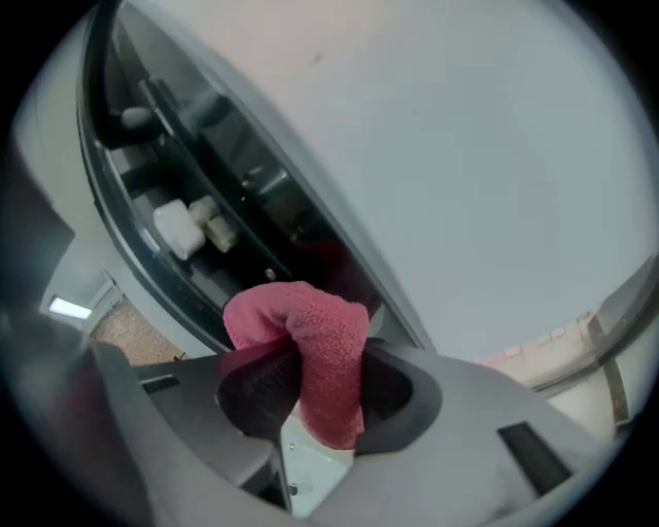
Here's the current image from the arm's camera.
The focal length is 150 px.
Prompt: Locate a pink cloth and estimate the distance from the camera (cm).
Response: x=309, y=350, 7.9 centimeters

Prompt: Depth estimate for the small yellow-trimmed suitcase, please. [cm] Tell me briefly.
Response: I can't answer that: there isn't a small yellow-trimmed suitcase in the photo.

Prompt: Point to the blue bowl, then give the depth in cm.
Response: The camera can't see the blue bowl from here.

